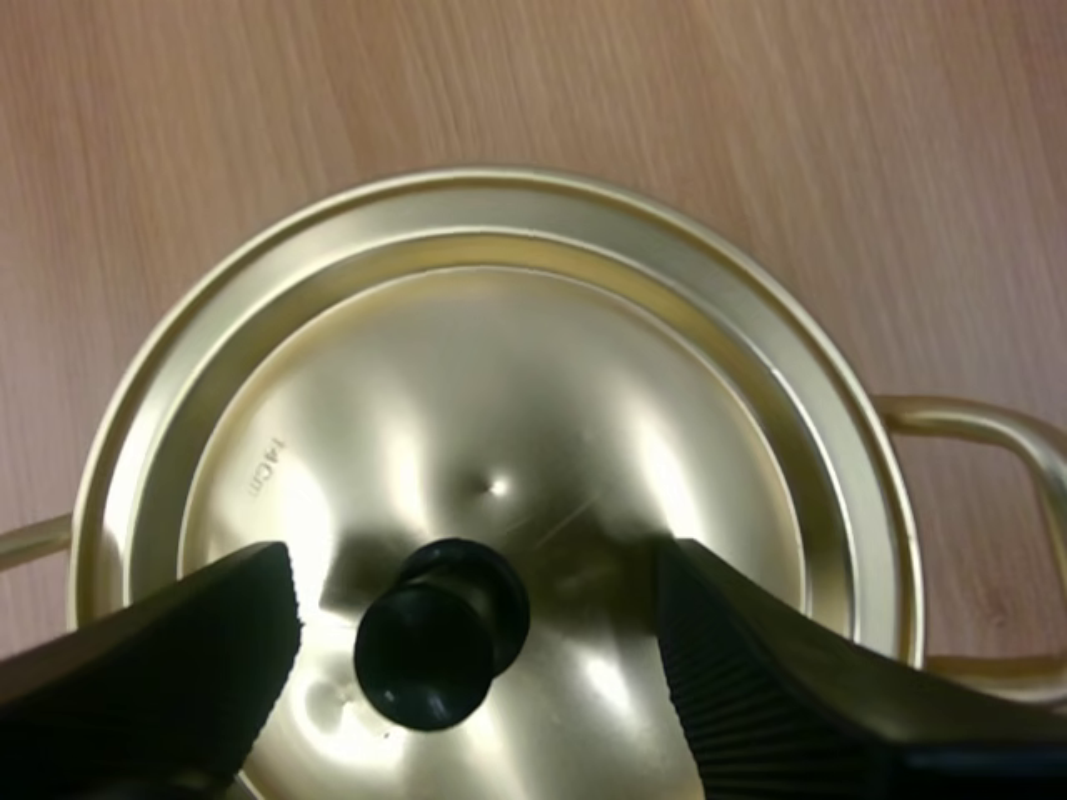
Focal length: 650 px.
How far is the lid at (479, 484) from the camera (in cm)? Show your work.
Real span ≈ 16.3 cm
Edges: (85, 484), (899, 484)
Span in the image = 899 - 85 = 814 px
Distance = focal length · real span / span in the image = 650 · 16.3 / 814 = 13.0 cm
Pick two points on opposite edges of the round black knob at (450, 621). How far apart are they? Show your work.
Real span ≈ 3.3 cm
Edges: (381, 713), (499, 557)
Span in the image = √((499 - 381)² + (713 - 557)²) = 196 px
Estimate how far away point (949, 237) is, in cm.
18.9
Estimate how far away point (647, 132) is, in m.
0.200
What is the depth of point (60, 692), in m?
0.065
